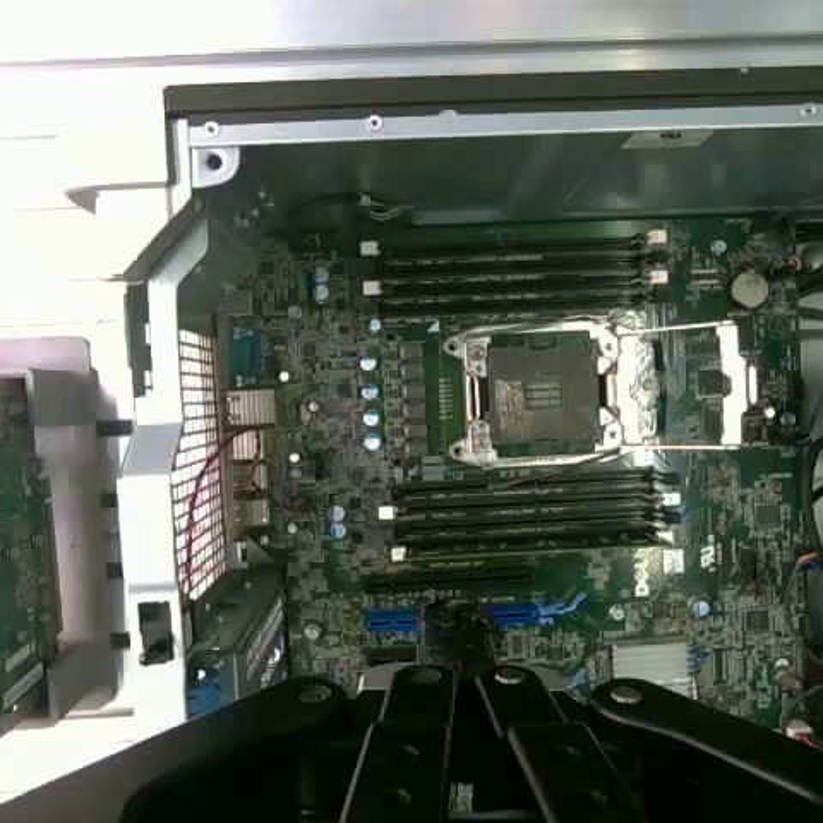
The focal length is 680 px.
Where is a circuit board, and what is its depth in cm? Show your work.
Position in the image: (534, 420)
Edges: (234, 473), (794, 473)
Span in the image = 794 − 234 = 560 px
Actual span ≈ 30.0 cm
Distance = focal length × actual span ÷ span in the image = 680 × 30.0 ÷ 560 = 36.4 cm
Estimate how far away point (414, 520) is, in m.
0.357
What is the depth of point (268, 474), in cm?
35.0
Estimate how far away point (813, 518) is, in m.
0.363
